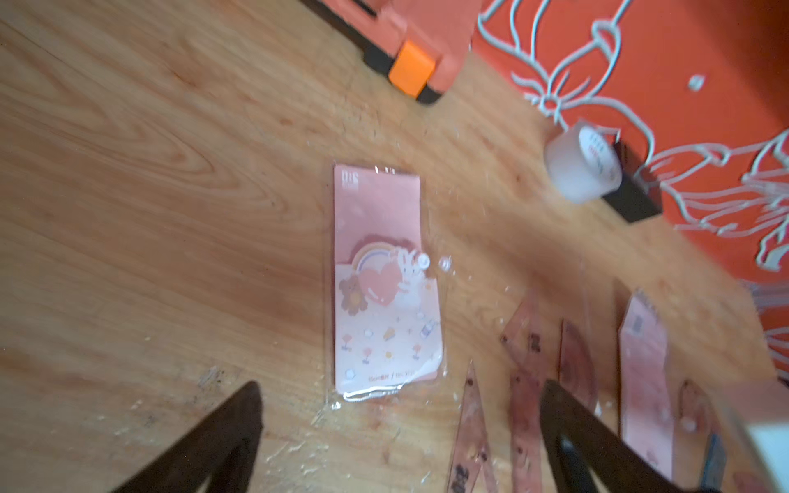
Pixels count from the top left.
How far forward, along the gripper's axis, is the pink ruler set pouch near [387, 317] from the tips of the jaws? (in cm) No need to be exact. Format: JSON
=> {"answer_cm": 10}
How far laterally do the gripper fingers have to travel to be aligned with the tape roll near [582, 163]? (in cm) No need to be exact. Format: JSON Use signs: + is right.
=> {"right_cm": 23}
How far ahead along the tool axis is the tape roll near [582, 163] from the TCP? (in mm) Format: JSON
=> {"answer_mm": 289}
